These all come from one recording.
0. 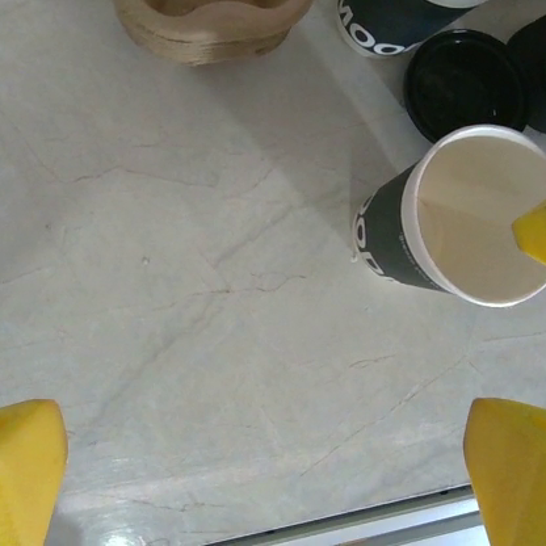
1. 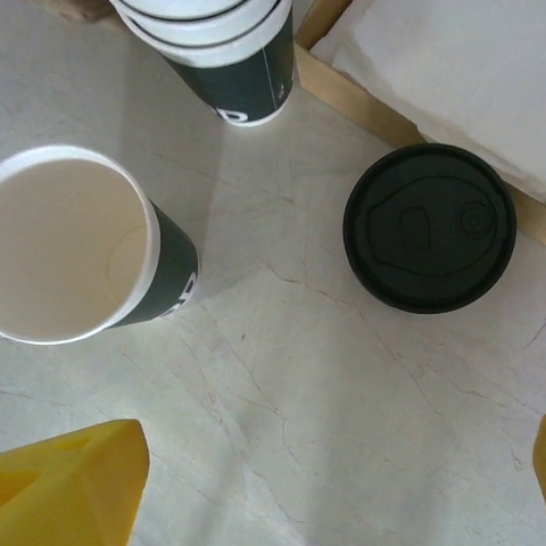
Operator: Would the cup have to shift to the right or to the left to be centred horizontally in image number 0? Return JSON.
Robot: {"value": "left"}
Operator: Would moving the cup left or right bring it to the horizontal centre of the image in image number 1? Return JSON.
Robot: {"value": "right"}
